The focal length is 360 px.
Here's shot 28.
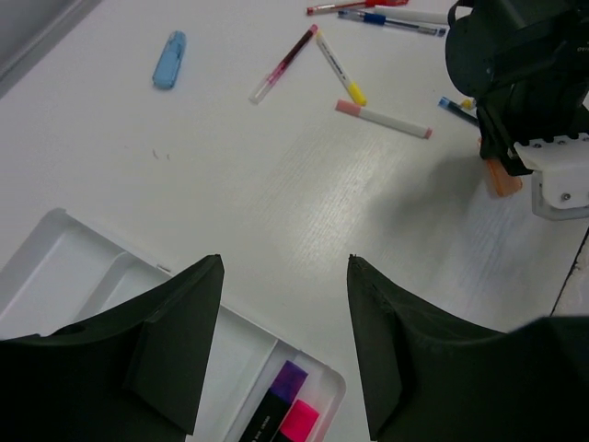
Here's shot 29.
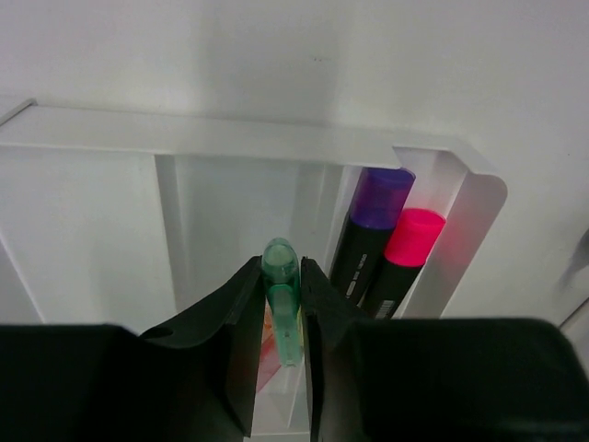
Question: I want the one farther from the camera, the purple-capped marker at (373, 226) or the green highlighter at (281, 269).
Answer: purple-capped marker

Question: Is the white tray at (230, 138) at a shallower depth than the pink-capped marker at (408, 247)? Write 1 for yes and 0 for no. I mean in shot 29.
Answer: 1

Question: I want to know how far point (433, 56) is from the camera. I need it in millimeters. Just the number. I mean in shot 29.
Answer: 161

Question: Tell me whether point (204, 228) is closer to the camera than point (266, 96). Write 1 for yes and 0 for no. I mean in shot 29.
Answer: 0

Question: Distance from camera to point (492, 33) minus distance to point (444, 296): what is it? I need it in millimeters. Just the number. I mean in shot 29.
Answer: -60

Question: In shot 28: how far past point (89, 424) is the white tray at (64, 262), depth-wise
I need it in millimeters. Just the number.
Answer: 335

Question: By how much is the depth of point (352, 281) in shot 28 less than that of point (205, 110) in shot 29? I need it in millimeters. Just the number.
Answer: 35

